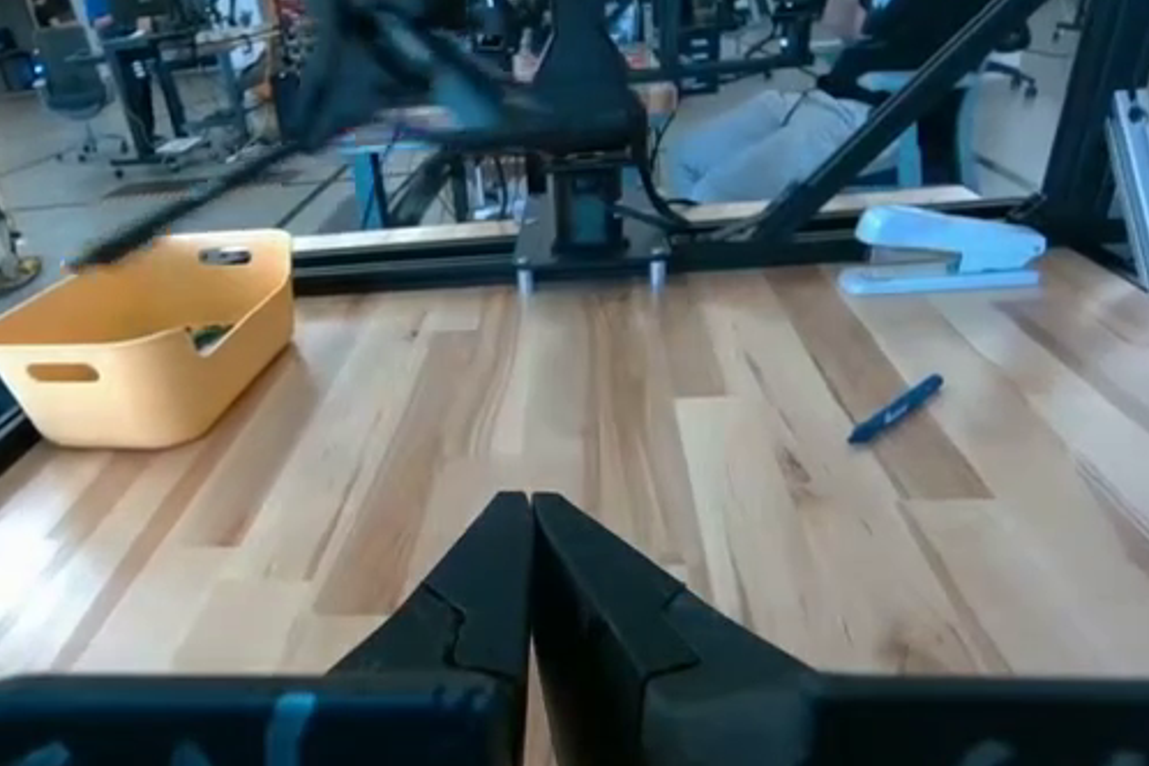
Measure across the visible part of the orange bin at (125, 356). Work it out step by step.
True span ≈ 19.1 cm
Edge pixels: (21, 402), (292, 291)
Span in pixels = √((292 − 21)² + (402 − 291)²) = 293 px
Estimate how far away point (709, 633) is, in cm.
6.5
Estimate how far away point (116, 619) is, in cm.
33.6
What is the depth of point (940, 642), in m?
0.274
